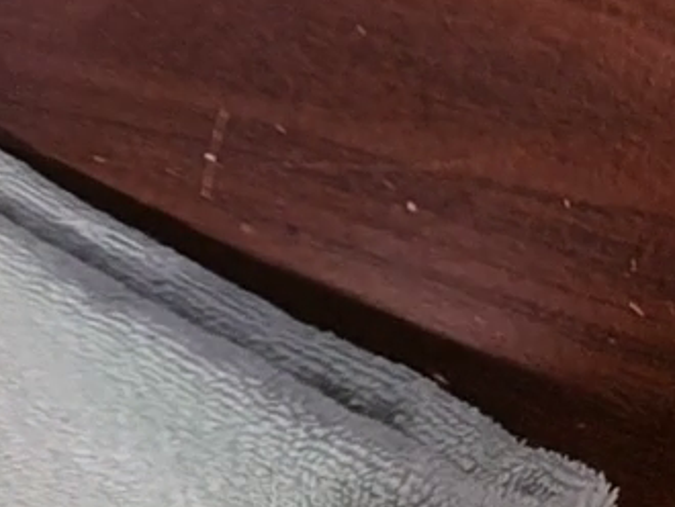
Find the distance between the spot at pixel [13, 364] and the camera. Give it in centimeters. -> It's 16.0 cm away.
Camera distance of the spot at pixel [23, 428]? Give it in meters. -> Its depth is about 0.162 m.
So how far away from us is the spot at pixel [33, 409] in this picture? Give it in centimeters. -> Approximately 15.8 cm.
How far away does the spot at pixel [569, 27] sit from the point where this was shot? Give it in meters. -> About 0.105 m.
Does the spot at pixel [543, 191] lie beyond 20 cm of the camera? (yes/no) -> No.
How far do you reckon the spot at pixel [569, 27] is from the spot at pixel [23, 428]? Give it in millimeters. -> It's about 154 mm.
